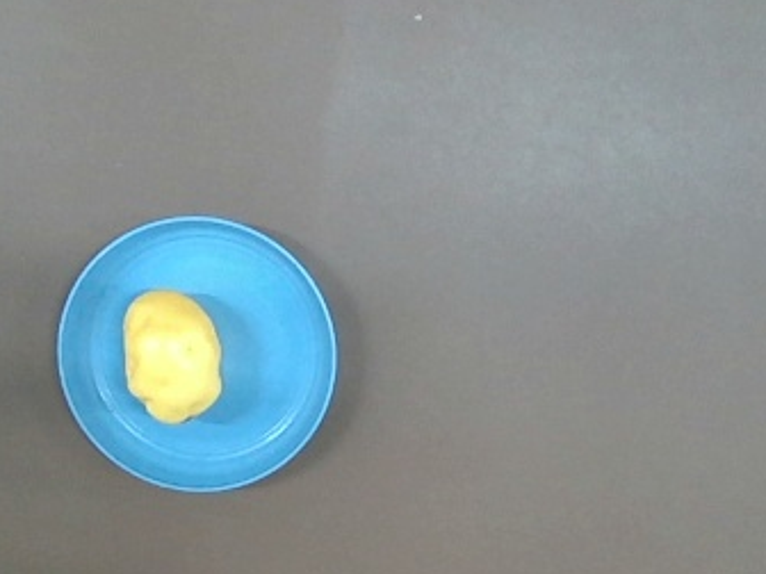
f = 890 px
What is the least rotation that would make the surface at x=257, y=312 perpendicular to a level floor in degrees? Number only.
86
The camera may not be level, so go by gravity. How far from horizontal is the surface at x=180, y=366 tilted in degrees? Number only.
10
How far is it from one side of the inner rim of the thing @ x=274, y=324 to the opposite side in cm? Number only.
18
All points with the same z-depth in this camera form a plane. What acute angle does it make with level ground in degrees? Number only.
6
